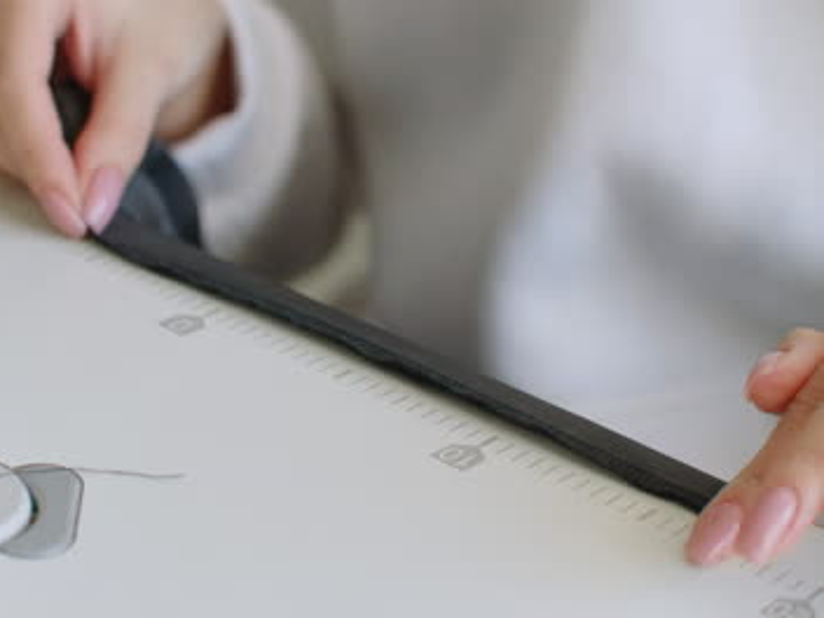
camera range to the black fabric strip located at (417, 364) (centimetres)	61
